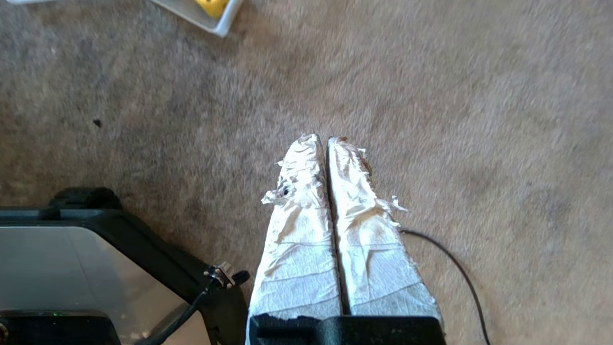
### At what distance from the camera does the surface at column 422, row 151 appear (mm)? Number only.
619

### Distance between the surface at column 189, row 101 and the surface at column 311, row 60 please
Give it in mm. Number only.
220

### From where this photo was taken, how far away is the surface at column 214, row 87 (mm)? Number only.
601

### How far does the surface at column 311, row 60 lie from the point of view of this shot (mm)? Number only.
600

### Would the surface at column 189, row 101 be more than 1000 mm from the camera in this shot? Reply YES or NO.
NO

